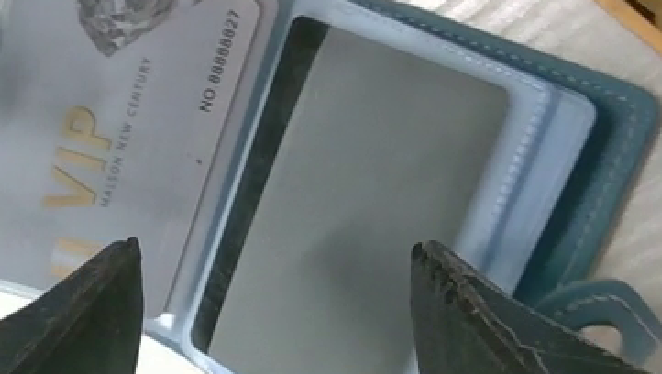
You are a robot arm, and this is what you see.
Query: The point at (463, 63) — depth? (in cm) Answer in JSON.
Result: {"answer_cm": 16.2}
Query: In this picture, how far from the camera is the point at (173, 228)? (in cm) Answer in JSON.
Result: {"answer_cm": 18.9}
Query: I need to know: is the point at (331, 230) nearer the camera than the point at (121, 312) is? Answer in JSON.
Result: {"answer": false}
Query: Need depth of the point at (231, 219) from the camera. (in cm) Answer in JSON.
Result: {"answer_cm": 18.5}
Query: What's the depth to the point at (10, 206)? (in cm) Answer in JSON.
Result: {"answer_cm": 18.4}
